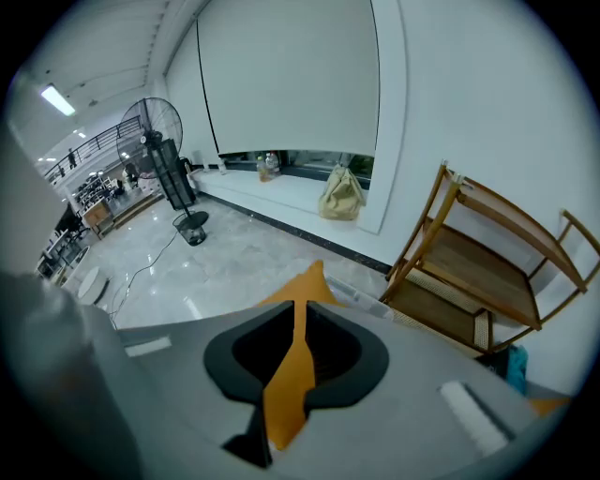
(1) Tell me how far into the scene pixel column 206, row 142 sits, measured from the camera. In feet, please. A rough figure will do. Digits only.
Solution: 5
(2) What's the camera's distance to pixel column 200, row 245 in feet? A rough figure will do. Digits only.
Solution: 4
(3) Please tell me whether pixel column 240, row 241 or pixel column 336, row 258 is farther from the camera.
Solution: pixel column 240, row 241
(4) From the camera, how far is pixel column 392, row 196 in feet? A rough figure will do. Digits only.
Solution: 2
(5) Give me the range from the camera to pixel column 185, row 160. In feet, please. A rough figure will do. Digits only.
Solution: 6
